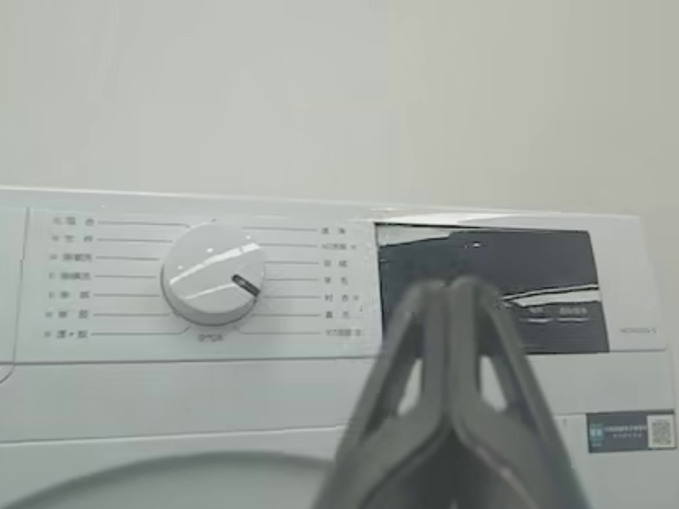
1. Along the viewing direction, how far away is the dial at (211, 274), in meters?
Roughly 0.468 meters.
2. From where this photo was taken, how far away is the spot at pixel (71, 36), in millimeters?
Roughly 1005 millimeters.
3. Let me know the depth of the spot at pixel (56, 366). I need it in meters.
Roughly 0.452 meters.
